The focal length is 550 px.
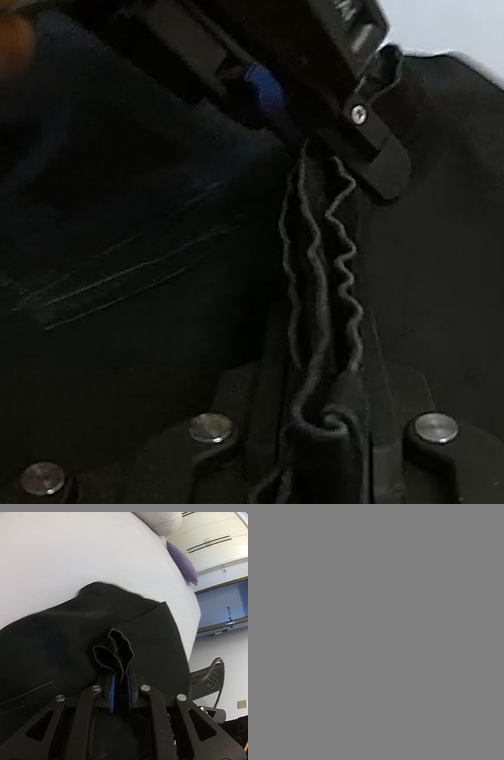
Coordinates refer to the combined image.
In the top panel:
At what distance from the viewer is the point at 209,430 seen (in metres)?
0.090

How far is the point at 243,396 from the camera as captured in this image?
10.1cm

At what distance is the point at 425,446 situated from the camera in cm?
8.1

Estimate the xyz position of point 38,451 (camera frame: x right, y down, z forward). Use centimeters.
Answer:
(-6.7, 6.4, 15.6)

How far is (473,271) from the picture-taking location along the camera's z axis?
0.203m

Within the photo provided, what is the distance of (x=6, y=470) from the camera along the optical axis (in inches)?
5.96

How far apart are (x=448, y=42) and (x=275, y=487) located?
0.322 meters

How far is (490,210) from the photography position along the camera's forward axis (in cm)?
21.9

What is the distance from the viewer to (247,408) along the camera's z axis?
9.7cm

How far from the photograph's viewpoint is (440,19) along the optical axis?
1.111 feet

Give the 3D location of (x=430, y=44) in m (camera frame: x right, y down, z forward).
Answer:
(0.113, -0.131, 0.318)

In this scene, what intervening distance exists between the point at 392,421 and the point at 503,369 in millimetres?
112

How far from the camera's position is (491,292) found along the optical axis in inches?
7.80

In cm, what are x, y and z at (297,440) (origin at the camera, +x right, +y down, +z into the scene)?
(0.7, 3.0, 8.4)
